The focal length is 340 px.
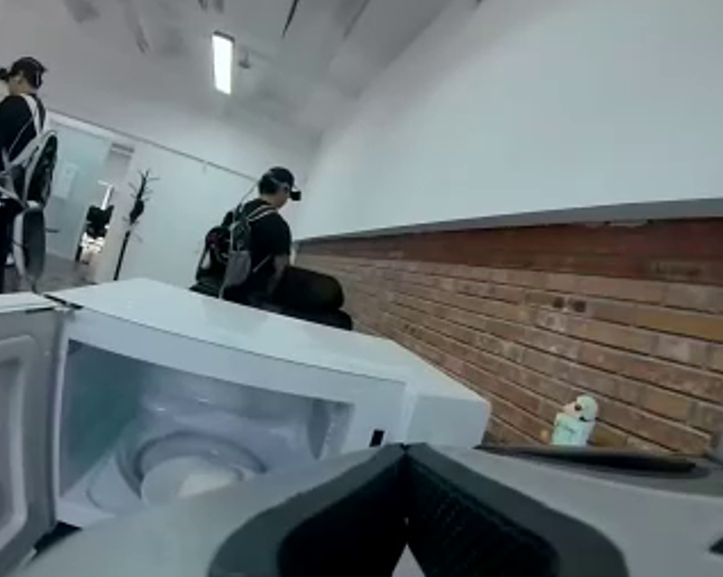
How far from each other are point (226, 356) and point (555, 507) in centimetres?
28.9

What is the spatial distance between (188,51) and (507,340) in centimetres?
486.2

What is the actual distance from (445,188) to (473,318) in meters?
0.536

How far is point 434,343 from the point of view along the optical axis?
4.431 ft

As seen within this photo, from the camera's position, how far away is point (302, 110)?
4.133 m

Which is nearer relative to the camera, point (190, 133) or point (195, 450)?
point (195, 450)

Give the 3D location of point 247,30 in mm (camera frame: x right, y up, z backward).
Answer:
(-996, 2133, -2421)

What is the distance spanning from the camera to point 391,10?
209.5 centimetres

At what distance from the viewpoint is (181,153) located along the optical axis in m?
4.025

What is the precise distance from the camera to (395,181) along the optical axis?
1.805 meters

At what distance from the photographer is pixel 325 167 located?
3.672 meters

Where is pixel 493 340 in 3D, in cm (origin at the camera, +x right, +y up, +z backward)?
(42.4, -17.3, -105.5)

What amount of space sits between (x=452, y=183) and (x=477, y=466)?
4.349ft

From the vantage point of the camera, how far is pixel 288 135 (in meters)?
4.407

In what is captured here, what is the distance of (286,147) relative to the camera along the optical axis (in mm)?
4420

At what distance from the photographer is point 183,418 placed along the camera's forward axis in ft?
1.683

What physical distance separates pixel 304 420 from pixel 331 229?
7.515 feet

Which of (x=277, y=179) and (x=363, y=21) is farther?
(x=363, y=21)

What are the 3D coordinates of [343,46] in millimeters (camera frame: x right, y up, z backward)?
(-201, 2151, -2688)

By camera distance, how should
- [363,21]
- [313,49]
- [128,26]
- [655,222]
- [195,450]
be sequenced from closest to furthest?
1. [195,450]
2. [655,222]
3. [363,21]
4. [313,49]
5. [128,26]

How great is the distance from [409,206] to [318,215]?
1834 millimetres

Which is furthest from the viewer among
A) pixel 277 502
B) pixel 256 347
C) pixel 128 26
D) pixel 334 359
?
pixel 128 26

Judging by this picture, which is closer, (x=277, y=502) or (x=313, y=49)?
(x=277, y=502)
